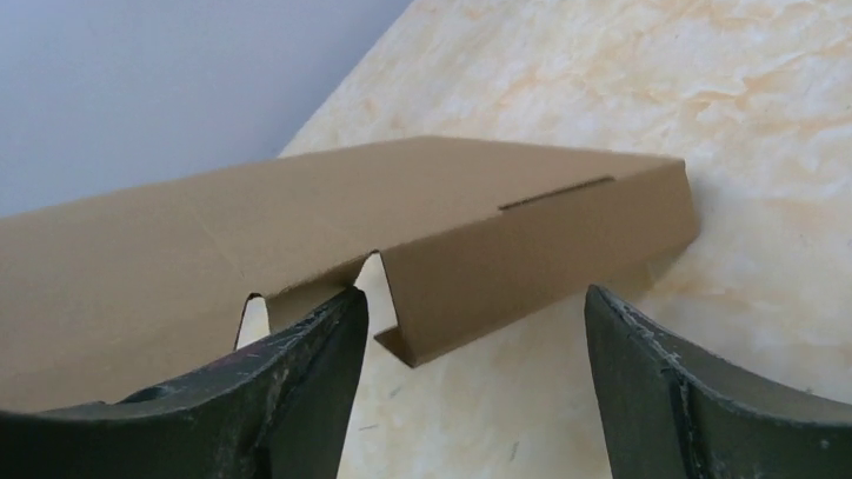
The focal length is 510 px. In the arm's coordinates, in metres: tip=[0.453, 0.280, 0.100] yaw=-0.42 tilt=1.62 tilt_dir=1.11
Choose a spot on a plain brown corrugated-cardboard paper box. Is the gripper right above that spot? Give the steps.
Plain brown corrugated-cardboard paper box: at (501, 224)
Going straight down, the gripper lands at: (476, 298)
Gap right in the image ≈ 0.012 m
Gap up in the image ≈ 0.019 m
Image right, in the arm's axes = (cos(yaw), sin(yaw)) = (cos(-0.42), sin(-0.42)) = (0.913, -0.408)
Image up, in the arm's axes = (-sin(yaw), cos(yaw)) = (0.408, 0.913)
Move = gap right × image right + gap up × image up = 0.012 × (0.913, -0.408) + 0.019 × (0.408, 0.913) = (0.019, 0.012) m
Goal = tip + move = (0.453, 0.280) + (0.019, 0.012) = (0.472, 0.292) m
Length of the move = √(0.019² + 0.012²) = 0.022 m
Lined up (within 0.02 m)? 0.022 ≥ 0.02, so no
